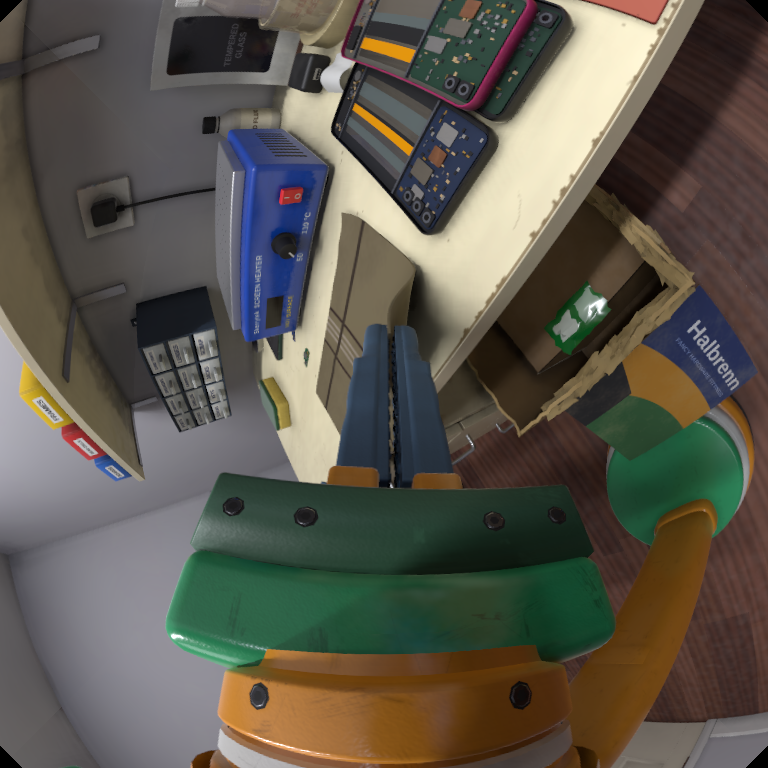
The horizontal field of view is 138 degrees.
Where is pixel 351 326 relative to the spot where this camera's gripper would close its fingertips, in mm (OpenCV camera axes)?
(-33, -29, 118)

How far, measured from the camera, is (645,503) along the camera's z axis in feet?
1.695

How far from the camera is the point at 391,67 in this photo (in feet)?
0.421

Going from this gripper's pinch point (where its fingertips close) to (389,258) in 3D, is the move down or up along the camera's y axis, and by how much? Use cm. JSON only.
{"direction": "up", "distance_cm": 6.4}

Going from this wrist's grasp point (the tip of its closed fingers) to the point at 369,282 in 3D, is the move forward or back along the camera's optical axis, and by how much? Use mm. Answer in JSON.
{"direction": "forward", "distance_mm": 74}

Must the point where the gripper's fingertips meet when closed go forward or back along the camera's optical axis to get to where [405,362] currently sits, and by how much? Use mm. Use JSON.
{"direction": "back", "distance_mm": 39}

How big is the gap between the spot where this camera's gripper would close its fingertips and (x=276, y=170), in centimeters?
17.7

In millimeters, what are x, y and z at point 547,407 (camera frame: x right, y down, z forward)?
(264, 38, 466)

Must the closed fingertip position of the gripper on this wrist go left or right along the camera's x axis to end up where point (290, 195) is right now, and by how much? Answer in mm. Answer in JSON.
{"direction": "left", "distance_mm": 82}

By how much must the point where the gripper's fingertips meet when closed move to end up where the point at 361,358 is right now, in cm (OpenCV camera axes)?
(-1.2, 1.3, -3.8)

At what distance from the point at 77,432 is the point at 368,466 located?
56.8cm

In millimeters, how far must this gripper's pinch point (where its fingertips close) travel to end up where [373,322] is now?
90

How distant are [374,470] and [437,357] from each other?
0.137 meters

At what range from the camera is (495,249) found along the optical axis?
0.467 feet

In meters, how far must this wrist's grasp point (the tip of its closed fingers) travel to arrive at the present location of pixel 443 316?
0.043

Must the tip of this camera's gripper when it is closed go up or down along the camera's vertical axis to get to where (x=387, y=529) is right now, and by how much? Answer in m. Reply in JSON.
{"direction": "down", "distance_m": 0.051}

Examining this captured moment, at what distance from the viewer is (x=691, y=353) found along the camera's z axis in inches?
11.55

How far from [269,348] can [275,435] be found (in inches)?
29.96

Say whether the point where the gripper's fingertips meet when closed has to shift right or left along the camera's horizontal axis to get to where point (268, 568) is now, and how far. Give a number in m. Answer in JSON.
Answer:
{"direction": "left", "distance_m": 0.023}

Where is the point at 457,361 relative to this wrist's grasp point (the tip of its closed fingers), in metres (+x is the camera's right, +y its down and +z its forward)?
(0.045, 0.009, 0.037)
